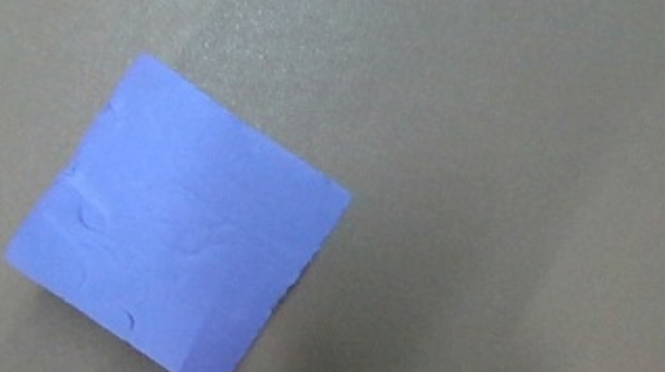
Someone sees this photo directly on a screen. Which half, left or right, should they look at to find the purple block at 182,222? Left
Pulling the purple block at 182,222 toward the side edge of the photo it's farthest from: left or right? Right
